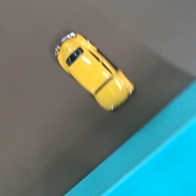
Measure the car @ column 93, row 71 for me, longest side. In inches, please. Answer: About 4.4 in.
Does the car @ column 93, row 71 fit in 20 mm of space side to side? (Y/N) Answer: N
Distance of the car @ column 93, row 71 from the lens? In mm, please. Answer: Close to 399 mm.
